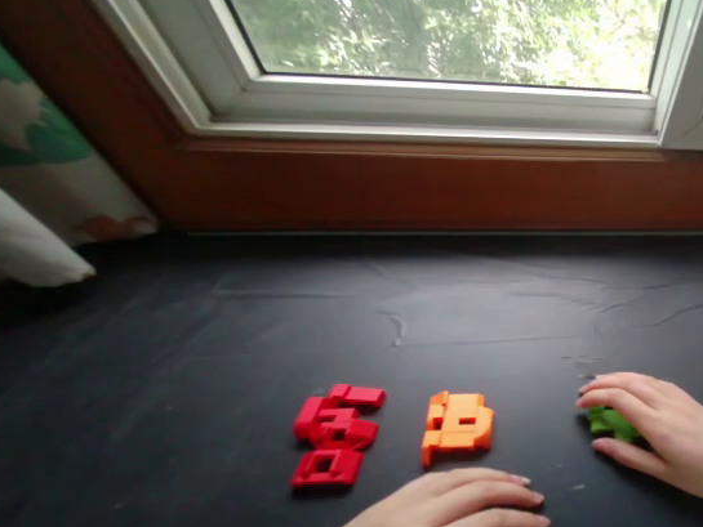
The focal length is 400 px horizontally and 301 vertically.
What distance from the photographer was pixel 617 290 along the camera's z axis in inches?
15.28

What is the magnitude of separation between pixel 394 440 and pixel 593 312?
0.234 m

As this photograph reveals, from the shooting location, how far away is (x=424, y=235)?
0.578 m

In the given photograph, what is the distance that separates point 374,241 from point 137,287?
0.771 ft

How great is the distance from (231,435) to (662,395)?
0.318 m

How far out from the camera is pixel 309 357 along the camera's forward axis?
0.417 metres

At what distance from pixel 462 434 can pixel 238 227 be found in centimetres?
47.0

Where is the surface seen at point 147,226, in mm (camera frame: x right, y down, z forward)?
(-203, -51, 641)

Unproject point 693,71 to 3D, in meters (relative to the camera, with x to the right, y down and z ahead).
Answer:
(0.318, -0.274, 0.334)

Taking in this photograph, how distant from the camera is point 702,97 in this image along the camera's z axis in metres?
0.344

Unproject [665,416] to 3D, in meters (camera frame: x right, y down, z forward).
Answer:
(0.189, 0.137, 0.206)

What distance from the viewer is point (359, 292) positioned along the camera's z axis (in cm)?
48.9

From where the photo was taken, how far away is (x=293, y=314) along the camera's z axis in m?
0.479

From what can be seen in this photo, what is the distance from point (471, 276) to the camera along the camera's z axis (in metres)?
0.468

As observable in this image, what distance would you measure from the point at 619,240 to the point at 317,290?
0.385 m

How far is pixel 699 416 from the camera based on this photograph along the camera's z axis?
0.198m

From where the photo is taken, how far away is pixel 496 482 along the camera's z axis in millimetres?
224
